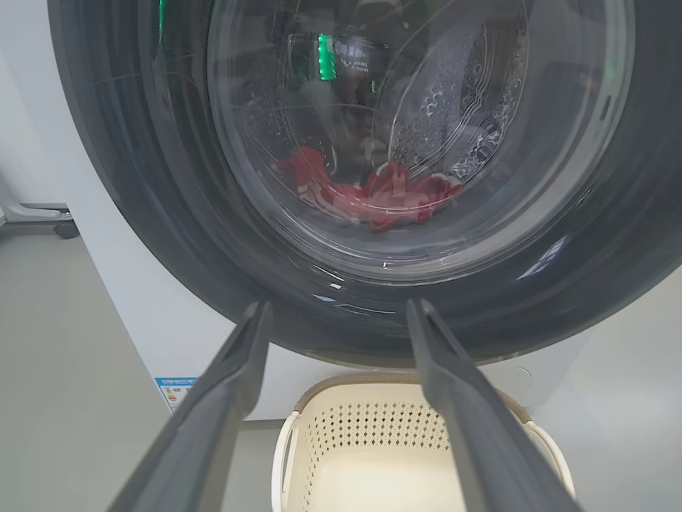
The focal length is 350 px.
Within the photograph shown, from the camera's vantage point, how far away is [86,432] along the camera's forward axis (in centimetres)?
43.3

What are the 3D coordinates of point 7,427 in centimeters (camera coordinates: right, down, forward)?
(-43.1, 22.0, 40.9)

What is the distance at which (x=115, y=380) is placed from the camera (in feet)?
1.639

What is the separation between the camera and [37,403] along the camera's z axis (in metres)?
0.443

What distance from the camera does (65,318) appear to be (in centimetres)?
56.2

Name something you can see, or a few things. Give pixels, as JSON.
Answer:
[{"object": "door", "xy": [126, 177]}]

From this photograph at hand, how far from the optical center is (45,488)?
37.2cm

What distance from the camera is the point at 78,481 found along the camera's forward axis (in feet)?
1.271

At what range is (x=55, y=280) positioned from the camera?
625mm

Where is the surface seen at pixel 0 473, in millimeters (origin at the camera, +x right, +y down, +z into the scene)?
(-405, 257, 368)

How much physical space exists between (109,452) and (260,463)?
19.5 centimetres

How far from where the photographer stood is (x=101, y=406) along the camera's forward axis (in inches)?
18.32
